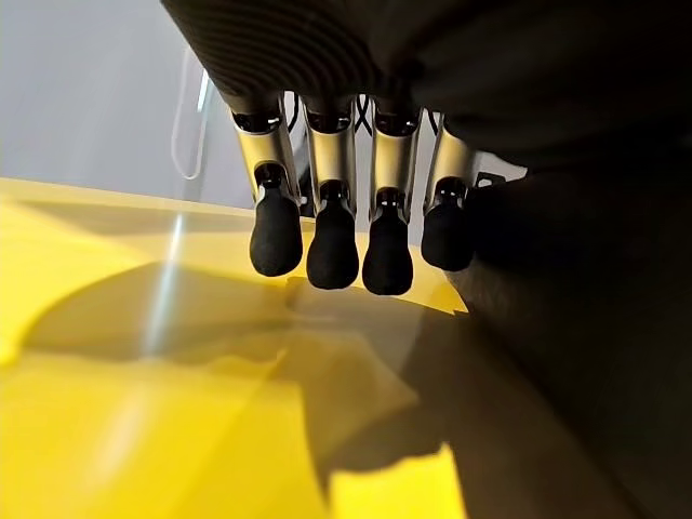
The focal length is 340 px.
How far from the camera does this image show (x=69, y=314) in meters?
0.109

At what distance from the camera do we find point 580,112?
0.202ft

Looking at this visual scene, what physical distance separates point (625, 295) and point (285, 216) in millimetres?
92

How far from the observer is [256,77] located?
8.3cm

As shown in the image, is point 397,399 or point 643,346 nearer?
point 643,346

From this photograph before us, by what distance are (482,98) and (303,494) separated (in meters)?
0.087

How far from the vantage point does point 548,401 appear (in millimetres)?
102

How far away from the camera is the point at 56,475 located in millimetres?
65

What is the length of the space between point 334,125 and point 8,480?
11.8 centimetres

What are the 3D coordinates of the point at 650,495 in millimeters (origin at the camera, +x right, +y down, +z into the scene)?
(54, 39, 61)

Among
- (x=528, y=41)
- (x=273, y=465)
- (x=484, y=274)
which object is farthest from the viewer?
(x=484, y=274)

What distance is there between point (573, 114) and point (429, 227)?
5.8 cm

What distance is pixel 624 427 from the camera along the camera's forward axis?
0.205 ft

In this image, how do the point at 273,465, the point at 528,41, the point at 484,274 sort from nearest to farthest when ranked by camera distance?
the point at 528,41 → the point at 273,465 → the point at 484,274

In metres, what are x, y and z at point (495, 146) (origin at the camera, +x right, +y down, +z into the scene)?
(0.035, -0.033, 0.085)

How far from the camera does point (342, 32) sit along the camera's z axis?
0.067 metres

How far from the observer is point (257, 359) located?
0.346 ft

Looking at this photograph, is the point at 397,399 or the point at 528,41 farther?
the point at 397,399

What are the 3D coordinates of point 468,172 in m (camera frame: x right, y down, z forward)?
(0.038, -0.036, 0.113)

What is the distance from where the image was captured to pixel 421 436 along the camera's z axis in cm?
8.8

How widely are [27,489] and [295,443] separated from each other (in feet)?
0.165
